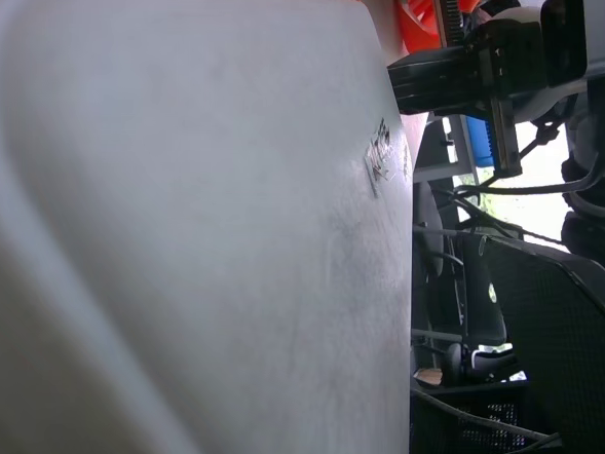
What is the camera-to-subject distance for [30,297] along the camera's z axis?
1.85 inches

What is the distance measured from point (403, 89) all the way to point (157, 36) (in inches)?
7.41

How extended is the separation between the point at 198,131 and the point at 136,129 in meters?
0.014

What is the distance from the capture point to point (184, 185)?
6.5 cm

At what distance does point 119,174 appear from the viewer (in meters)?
0.054

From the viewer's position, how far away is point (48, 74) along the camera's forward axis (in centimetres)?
4.9

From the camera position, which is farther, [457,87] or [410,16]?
[410,16]

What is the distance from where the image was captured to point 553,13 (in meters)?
0.186

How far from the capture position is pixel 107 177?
0.172ft

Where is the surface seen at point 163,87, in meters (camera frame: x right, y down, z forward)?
(-0.023, -0.023, 0.067)

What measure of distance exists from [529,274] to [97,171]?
7.7cm

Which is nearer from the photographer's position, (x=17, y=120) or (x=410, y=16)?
(x=17, y=120)

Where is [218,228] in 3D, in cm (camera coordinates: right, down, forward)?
(-1.4, 0.0, 6.9)

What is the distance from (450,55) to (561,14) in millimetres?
53

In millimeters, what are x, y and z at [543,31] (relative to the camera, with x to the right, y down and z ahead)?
(116, -95, 193)

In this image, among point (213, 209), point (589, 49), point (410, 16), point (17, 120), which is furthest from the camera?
point (410, 16)

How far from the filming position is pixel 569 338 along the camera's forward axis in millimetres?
66

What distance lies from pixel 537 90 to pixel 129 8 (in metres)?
0.209

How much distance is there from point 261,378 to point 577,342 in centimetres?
5.2

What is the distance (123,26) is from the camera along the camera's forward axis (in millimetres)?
61

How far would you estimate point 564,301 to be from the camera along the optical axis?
68mm

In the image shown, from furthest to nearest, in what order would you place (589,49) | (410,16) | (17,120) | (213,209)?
(410,16)
(589,49)
(213,209)
(17,120)

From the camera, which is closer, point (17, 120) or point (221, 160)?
point (17, 120)
